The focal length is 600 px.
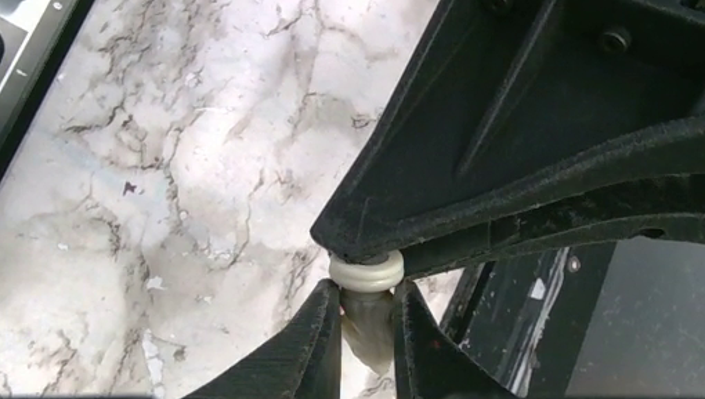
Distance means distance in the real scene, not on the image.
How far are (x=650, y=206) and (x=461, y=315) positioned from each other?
0.282 m

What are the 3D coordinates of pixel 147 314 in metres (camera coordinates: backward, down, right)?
(-0.292, 0.055, -0.097)

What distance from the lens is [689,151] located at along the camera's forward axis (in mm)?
116

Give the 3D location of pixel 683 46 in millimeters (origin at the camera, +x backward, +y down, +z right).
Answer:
(-120, -32, 69)

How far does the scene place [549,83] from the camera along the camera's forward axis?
13.5 cm

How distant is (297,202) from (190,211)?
61mm

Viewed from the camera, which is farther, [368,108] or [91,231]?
[368,108]

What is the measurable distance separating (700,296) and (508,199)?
578 mm

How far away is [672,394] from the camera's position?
1.839 ft

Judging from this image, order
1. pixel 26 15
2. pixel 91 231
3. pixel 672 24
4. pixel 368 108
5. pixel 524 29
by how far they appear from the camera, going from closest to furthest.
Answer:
pixel 672 24 < pixel 524 29 < pixel 26 15 < pixel 91 231 < pixel 368 108

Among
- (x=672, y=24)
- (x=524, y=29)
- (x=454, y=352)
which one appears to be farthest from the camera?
(x=524, y=29)

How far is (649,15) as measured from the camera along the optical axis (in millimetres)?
121

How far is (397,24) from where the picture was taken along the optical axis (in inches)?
15.01

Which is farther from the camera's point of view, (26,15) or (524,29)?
(26,15)

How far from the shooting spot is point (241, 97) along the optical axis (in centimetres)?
32.1

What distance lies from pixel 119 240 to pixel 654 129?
0.242 metres

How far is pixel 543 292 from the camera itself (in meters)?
0.453

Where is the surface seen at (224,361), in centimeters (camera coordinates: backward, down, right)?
(-31.2, 8.4, -6.5)

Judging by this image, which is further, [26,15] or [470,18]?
[26,15]

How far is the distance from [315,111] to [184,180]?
8.6 centimetres

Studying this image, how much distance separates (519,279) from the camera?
1.442 ft

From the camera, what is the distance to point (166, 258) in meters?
0.298

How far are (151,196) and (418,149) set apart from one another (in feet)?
0.624
